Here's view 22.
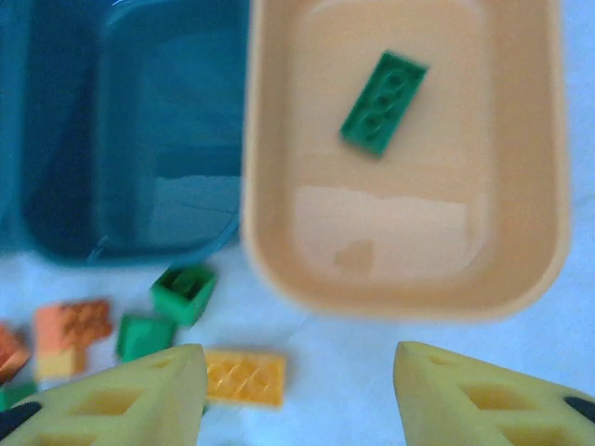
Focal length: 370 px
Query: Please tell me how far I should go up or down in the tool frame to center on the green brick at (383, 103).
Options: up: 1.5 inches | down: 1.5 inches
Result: up: 1.5 inches
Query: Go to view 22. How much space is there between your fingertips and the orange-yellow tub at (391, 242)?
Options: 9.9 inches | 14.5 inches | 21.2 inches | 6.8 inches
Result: 6.8 inches
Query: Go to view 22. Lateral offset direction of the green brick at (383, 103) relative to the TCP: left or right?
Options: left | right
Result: right
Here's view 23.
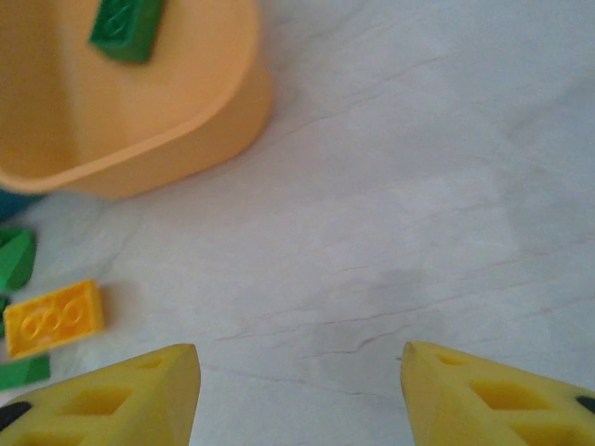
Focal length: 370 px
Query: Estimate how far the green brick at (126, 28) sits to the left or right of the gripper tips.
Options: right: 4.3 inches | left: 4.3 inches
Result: left: 4.3 inches
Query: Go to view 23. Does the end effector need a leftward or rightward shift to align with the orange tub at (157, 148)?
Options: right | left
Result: left
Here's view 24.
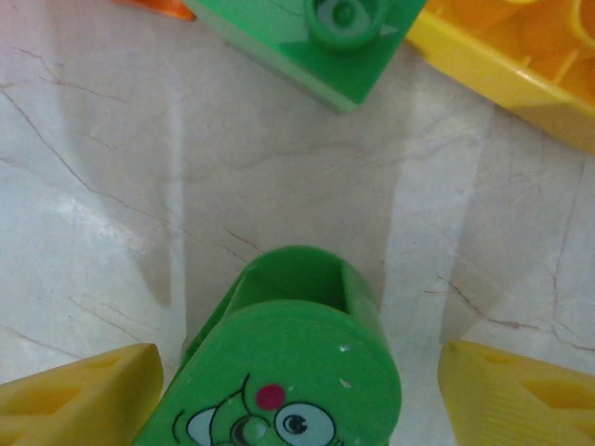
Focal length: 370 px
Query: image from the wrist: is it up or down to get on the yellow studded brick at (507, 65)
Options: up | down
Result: up
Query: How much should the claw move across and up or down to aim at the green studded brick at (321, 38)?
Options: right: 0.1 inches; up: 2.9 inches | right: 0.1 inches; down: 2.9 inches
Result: right: 0.1 inches; up: 2.9 inches
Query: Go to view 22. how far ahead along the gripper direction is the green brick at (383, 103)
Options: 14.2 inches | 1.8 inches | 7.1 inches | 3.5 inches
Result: 7.1 inches
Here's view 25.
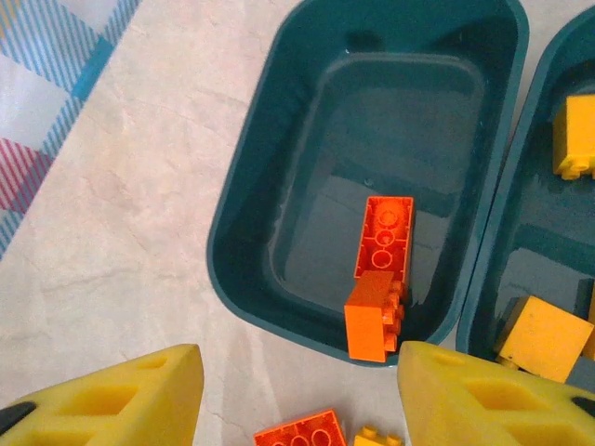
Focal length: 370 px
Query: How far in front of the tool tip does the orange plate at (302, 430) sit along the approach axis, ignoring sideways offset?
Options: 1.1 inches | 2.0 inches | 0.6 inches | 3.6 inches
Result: 3.6 inches
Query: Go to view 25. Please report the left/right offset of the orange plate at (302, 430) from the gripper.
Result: Right: 0.2 inches
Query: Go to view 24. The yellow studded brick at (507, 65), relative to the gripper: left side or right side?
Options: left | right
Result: right
